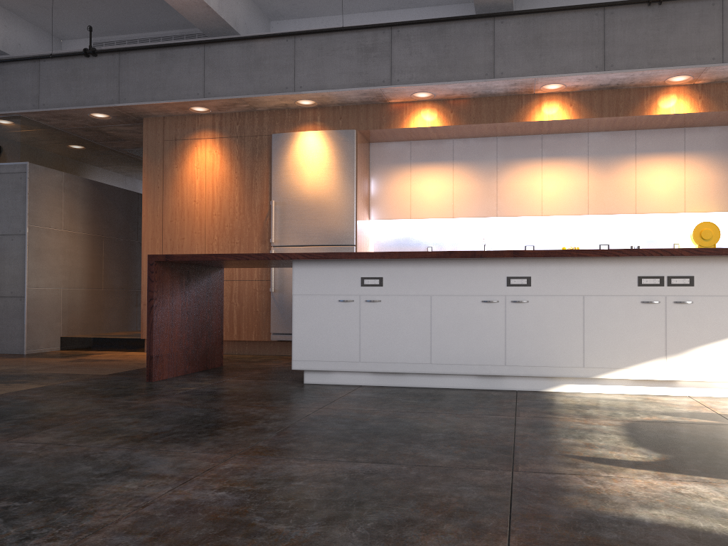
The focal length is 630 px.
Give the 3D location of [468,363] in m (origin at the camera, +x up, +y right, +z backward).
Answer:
(-0.53, 0.54, -4.38)

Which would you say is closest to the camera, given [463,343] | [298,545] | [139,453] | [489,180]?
[298,545]

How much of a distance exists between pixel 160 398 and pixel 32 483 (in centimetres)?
183

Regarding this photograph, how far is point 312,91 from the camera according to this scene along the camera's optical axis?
6.36 metres

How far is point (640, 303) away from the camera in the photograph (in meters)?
4.16

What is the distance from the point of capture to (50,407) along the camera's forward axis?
12.0 ft

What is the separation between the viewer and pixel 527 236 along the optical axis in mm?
7142

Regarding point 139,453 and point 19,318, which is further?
point 19,318

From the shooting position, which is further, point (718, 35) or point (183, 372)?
point (718, 35)

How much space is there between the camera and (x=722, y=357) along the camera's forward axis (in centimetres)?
405

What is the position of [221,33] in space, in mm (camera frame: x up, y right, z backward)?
(2715, -1815, -6738)

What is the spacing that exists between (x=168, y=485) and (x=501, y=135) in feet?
18.7

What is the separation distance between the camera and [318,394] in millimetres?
4163

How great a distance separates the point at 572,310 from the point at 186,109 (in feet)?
16.0

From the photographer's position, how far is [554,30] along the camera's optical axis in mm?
5883

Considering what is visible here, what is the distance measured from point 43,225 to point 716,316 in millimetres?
6952

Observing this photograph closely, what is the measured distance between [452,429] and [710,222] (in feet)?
15.0

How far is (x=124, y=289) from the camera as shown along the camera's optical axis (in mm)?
8732

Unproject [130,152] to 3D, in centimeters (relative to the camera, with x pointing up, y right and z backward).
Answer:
(192, -372, -899)

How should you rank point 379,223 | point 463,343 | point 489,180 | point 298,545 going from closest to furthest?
point 298,545
point 463,343
point 489,180
point 379,223

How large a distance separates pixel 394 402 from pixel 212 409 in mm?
1078

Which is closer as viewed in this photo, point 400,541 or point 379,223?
point 400,541

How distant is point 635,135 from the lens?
22.0 feet
